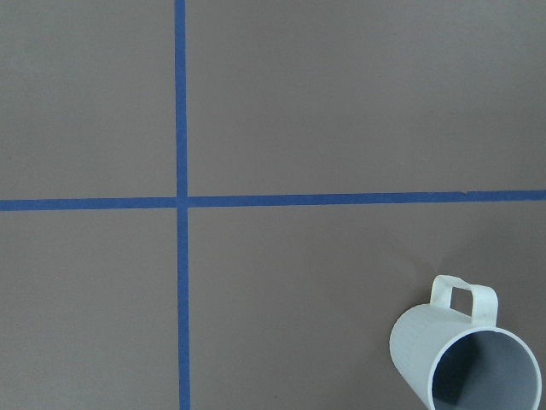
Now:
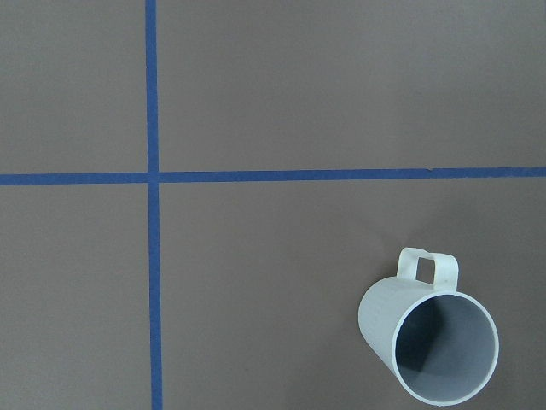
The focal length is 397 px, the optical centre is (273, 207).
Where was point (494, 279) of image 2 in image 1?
[532, 307]
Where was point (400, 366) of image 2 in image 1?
[435, 399]
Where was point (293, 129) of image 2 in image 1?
[322, 152]
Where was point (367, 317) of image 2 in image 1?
[399, 346]
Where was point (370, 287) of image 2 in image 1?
[402, 314]
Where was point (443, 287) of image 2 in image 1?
[481, 321]
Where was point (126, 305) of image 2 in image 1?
[155, 330]
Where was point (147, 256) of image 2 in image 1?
[175, 281]
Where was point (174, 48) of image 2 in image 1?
[203, 72]
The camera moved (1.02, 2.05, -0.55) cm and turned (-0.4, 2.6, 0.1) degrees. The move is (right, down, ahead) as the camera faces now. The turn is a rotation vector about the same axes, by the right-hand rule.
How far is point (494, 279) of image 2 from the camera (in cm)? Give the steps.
Match in image 1: (532, 307)
Lens distortion: small
Without the rotation = (532, 307) rotated by (0.4, -2.6, -0.1) degrees = (507, 301)
Disparity in y = 301 - 279 = 22 px
Pixels from centre = 301 - 207 = 94 px
Depth = (focal length × move down - pixels from centre × move ahead) / disparity = (397 × 2.05 - 94 × (-0.55)) / 22 = (813.85 - (-51.7)) / 22 = 865.55 / 22 = 39.3 cm
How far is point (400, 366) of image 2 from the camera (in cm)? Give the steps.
Match in image 1: (435, 399)
Lens distortion: small
Without the rotation = (435, 399) rotated by (0.4, -2.6, -0.1) degrees = (414, 392)
Disparity in y = 392 - 366 = 26 px
Pixels from centre = 392 - 207 = 185 px
Depth = (focal length × move down - pixels from centre × move ahead) / disparity = (397 × 2.05 - 185 × (-0.55)) / 26 = (813.85 - (-101.75)) / 26 = 915.6 / 26 = 35.2 cm
